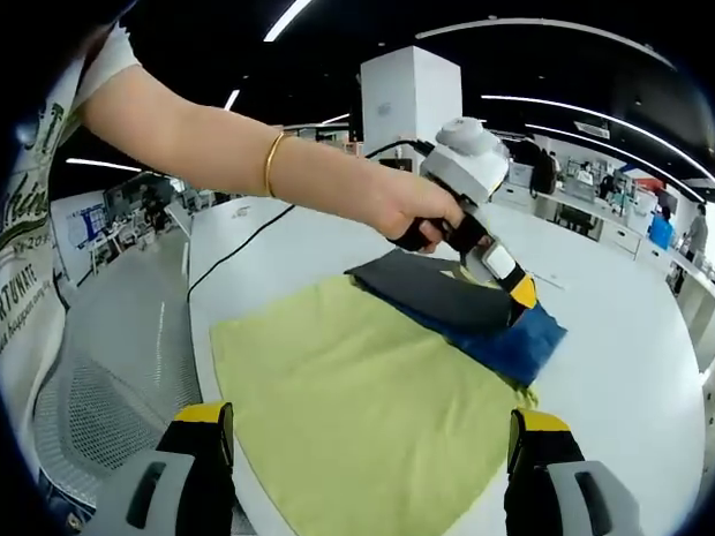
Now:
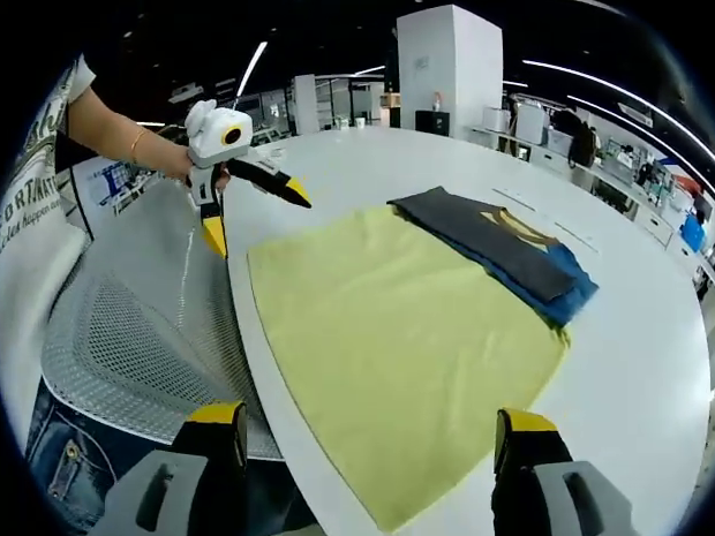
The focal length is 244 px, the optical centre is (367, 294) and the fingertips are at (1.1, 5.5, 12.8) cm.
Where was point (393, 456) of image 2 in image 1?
[359, 531]
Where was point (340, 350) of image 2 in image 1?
[302, 436]
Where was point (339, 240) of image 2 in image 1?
[297, 318]
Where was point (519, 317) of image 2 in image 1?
[481, 384]
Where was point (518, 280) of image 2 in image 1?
[479, 346]
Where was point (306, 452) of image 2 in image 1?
[276, 529]
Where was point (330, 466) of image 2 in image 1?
out of view
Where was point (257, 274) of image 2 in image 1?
[219, 355]
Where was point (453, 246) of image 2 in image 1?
[412, 315]
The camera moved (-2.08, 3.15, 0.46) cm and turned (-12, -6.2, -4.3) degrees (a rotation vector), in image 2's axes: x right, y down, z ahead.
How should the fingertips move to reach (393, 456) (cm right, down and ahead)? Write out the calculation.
In image 1: (359, 531)
Lens distortion: too large to triangulate
Depth: about 13.9 cm
Right of the camera: about 1.7 cm
Down from the camera: about 10.9 cm
From the fingertips = (right, down, depth) - fingertips = (1.7, 10.9, 13.9) - (1.1, 5.5, 12.8) = (0.6, 5.4, 1.1) cm
Between the fingers? no
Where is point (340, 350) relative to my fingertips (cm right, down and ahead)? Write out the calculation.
In image 1: (302, 436)
Lens distortion: too large to triangulate
Depth: about 20.4 cm
Right of the camera = (x - centre x) * depth / focal length = (340 - 367) * 20.4 / 244 = -2.3 cm
Down from the camera = (y - centre y) * depth / focal length = (350 - 294) * 20.4 / 244 = 4.7 cm
From the fingertips = (right, down, depth) - fingertips = (-2.3, 4.7, 20.4) - (1.1, 5.5, 12.8) = (-3.4, -0.8, 7.6) cm
Between the fingers? no
